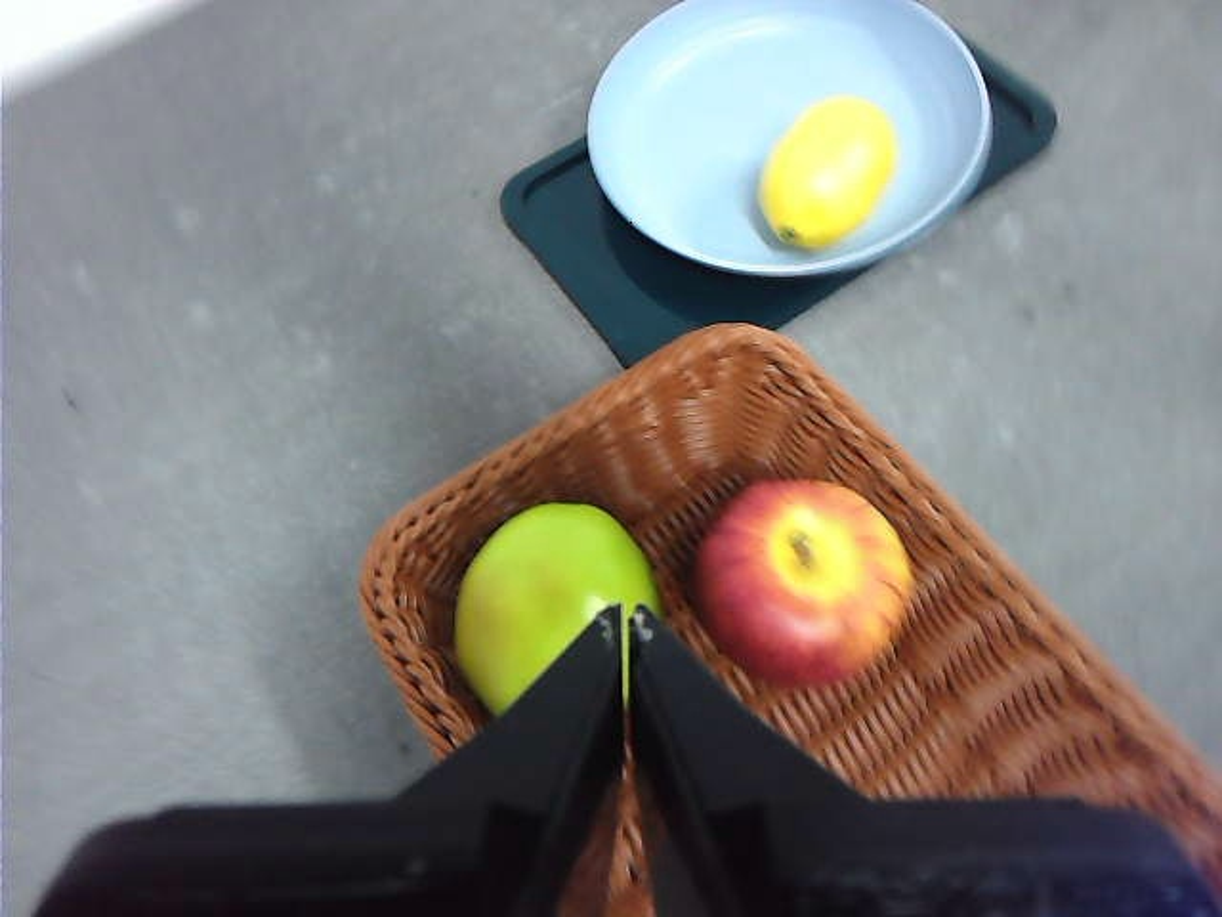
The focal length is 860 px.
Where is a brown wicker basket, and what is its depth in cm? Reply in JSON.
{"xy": [990, 698], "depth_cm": 31.2}
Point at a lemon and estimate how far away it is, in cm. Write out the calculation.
Position in the image: (825, 176)
Opposite edges: (771, 229), (884, 115)
Size in the image = sqrt((884 - 771)^2 + (229 - 115)^2) = 161 px
True size: about 7.4 cm
Distance from the camera = focal length * true size / size in the image = 860 * 7.4 / 161 = 39.5 cm
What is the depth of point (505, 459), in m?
0.339
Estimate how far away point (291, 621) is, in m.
0.384
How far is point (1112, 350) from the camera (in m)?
0.402
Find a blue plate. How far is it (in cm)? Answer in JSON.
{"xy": [694, 104], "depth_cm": 49.3}
